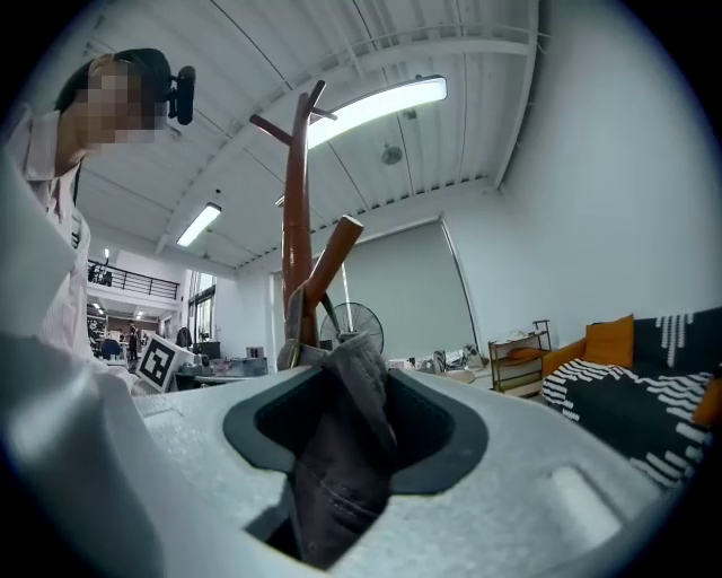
Operator: Between the pole at (297, 225) and the spot at pixel (353, 128), which is further from where the shot was taken? Answer in JSON.
Robot: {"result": "spot at pixel (353, 128)"}
Operator: What distance separates the spot at pixel (426, 266) from the pole at (297, 225)? Answer in m. Answer in JSON.
Robot: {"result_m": 2.42}
Operator: hey which is further back, the spot at pixel (266, 142) or the spot at pixel (426, 266)
Answer in JSON.
Robot: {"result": "spot at pixel (426, 266)"}
Operator: How far is the spot at pixel (344, 283) from where the picture was taken? Answer in m. Answer in JSON.
Robot: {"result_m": 2.78}
Operator: How far does the camera sit from the spot at pixel (211, 213)? Answer in m. Answer in JSON.
Robot: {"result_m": 1.48}
Operator: Please determine how far apart the spot at pixel (266, 142) and the spot at pixel (218, 304) are. Answer in m. Answer in JSON.
Robot: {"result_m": 4.35}
Operator: When you look at this picture and think about how far things are from the camera, which would you say is nearer, the spot at pixel (218, 304) or the spot at pixel (254, 332)? Answer in JSON.
Robot: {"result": "spot at pixel (254, 332)"}
